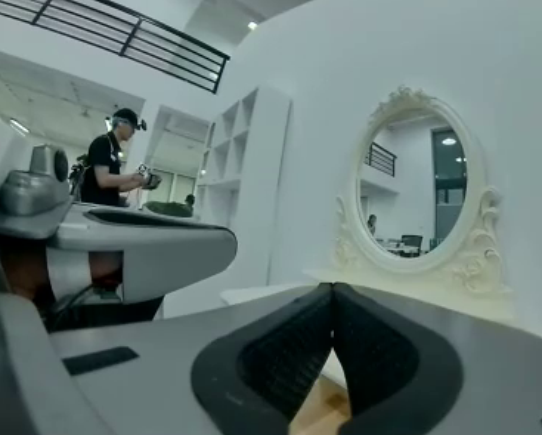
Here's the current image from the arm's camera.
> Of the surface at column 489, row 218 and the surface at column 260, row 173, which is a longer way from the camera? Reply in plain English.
the surface at column 260, row 173
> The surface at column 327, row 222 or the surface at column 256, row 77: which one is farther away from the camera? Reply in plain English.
That would be the surface at column 256, row 77.
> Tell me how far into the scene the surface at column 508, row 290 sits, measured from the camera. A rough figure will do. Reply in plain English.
Approximately 40 centimetres.
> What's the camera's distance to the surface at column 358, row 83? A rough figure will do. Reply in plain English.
It's about 93 centimetres away.
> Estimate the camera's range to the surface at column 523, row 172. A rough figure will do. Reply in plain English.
Depth: 37 centimetres.
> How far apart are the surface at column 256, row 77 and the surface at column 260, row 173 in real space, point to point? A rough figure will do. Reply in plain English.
Looks like 135 centimetres.
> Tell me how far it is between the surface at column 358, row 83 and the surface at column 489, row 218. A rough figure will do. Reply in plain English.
Roughly 87 centimetres.
